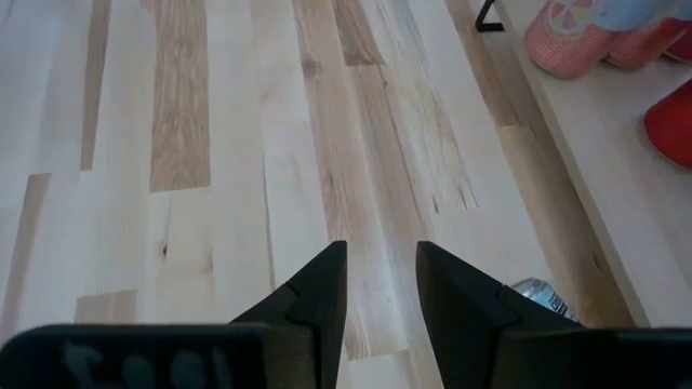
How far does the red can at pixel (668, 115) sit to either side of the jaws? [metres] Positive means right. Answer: 0.240
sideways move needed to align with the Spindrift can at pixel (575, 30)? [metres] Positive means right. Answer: 0.163
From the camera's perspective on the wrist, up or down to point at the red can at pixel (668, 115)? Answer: up
